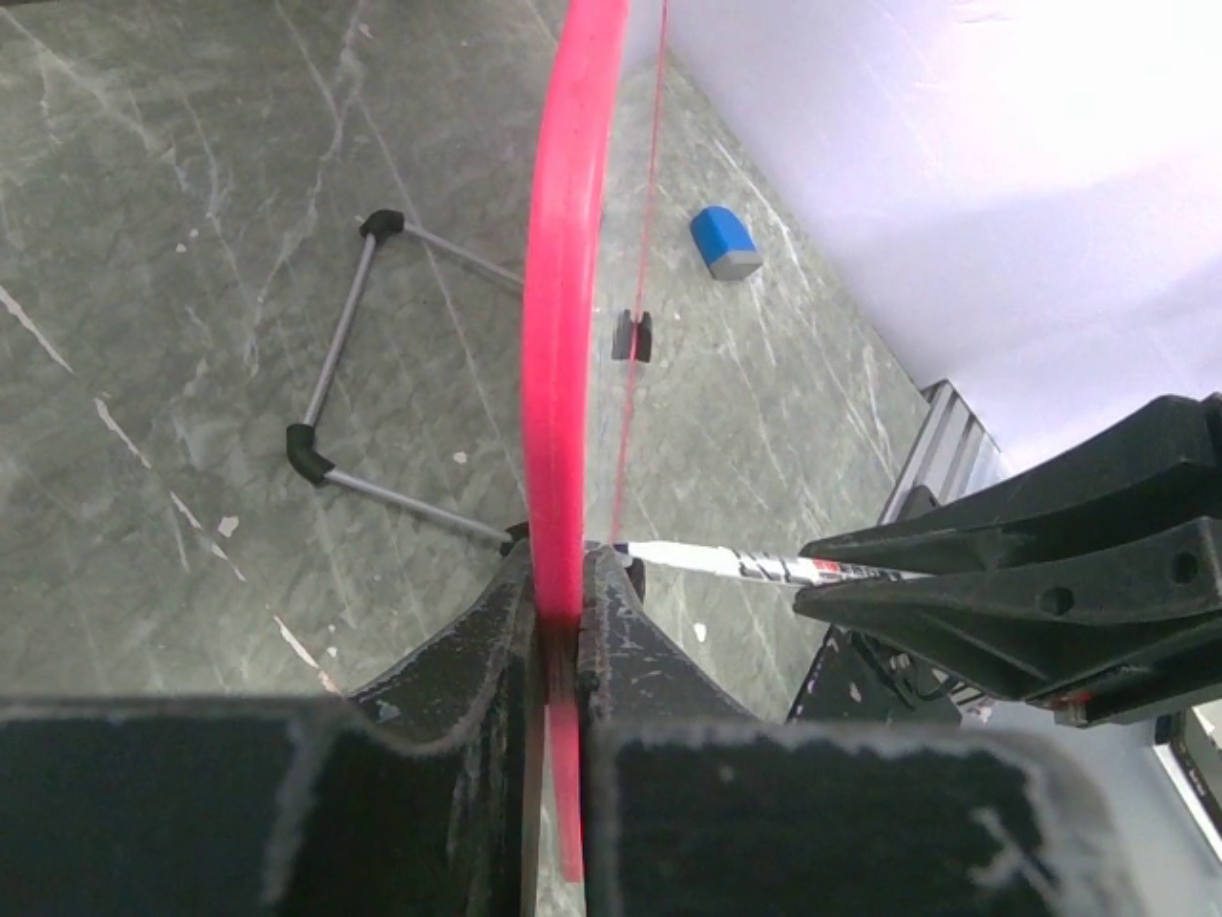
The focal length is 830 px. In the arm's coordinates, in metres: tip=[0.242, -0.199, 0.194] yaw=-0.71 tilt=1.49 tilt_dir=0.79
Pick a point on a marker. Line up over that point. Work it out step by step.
Marker: at (745, 564)
Where the gripper would land: (233, 755)
Error right in the image ≈ 0.108 m
Error up in the image ≈ 0.053 m
Image right, in the arm's axes = (cos(yaw), sin(yaw)) = (cos(-0.71), sin(-0.71)) = (0.758, -0.652)
Image up, in the arm's axes = (-sin(yaw), cos(yaw)) = (0.652, 0.758)
Move = error right × image right + error up × image up = 0.108 × (0.758, -0.652) + 0.053 × (0.652, 0.758) = (0.116, -0.030) m
Target = tip + move = (0.242, -0.199) + (0.116, -0.030) = (0.358, -0.229) m
Length of the move = √(0.116² + (-0.030)²) = 0.120 m
Lined up already (within 0.02 m)? 0.120 ≥ 0.02, so no
